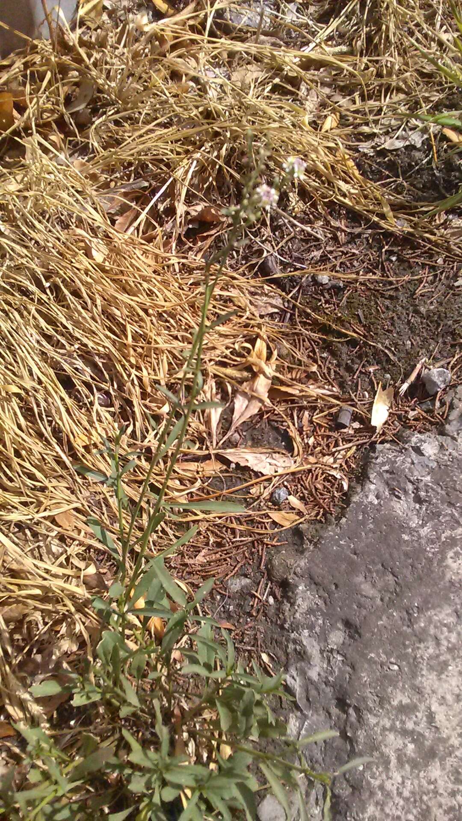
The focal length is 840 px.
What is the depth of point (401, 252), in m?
0.67
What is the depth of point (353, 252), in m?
0.68
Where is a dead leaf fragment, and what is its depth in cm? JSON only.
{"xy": [260, 460], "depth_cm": 60.5}
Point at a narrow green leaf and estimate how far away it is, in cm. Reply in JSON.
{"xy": [169, 584], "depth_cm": 42.5}
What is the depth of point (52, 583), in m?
0.53
